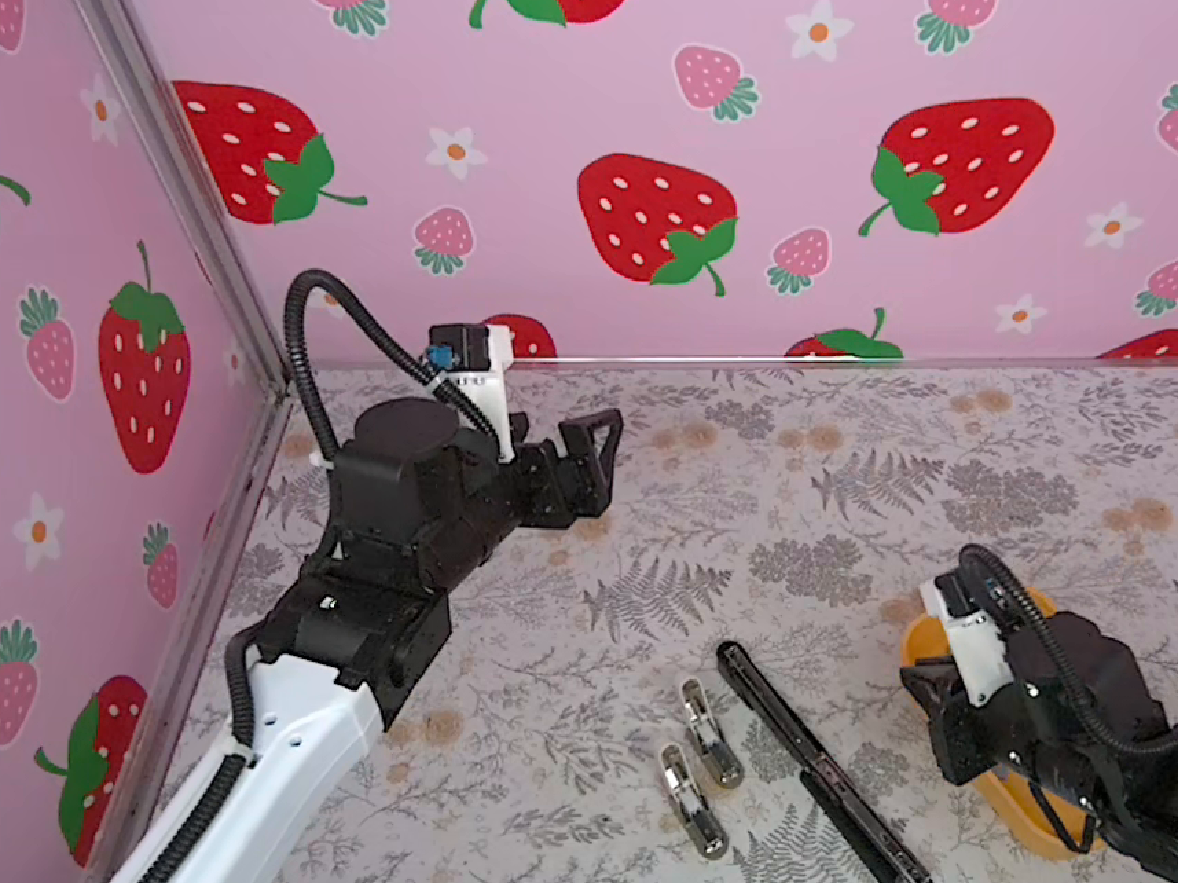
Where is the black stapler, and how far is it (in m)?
(836, 801), 0.873 m
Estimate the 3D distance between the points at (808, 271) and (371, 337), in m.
0.676
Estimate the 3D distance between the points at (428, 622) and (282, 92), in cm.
67.9
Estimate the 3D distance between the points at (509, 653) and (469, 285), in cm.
44.7
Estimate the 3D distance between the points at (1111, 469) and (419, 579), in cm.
84.7
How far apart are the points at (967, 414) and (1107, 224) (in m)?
0.261
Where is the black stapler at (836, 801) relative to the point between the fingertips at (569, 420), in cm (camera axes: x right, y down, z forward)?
21.7, 32.6, 11.6
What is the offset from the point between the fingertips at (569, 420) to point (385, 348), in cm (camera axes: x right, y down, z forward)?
-9.3, -3.7, -14.5
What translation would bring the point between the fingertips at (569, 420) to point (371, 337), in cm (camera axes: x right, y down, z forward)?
-9.9, -4.3, -15.2
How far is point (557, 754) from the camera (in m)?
0.926
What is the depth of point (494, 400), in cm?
65.7
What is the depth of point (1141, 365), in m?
1.273
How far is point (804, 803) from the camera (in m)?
0.897
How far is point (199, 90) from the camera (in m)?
0.984
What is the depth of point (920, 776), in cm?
91.1
